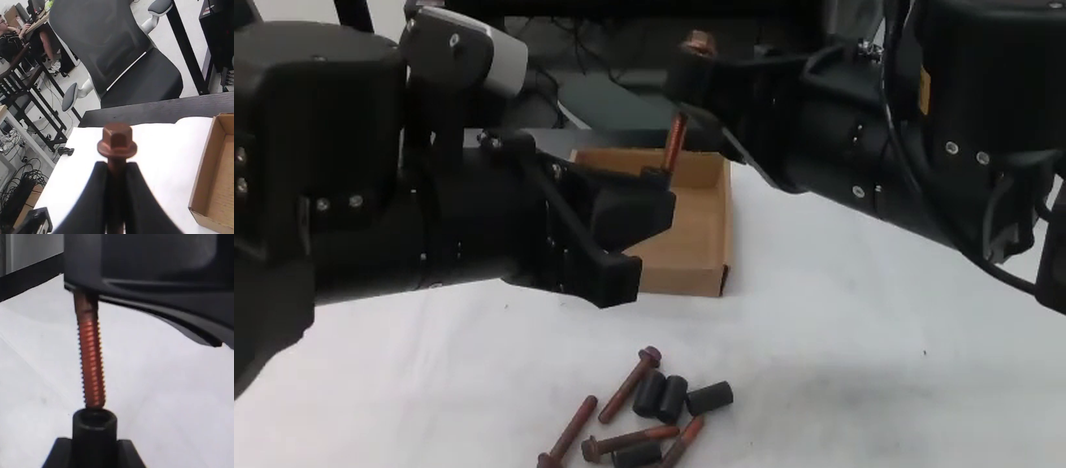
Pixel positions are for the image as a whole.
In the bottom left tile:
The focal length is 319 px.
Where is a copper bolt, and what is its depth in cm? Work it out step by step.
Position in the image: (90, 356)
Edges: (85, 294), (97, 407)
Apparent size = sqrt((97 - 85)^2 + (407 - 294)^2) = 114 px
Real size ≈ 3.8 cm
Depth = focal length * real size / apparent size = 319 * 3.8 / 114 = 10.6 cm
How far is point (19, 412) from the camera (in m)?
0.351
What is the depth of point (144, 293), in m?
0.096
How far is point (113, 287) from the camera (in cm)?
9.6
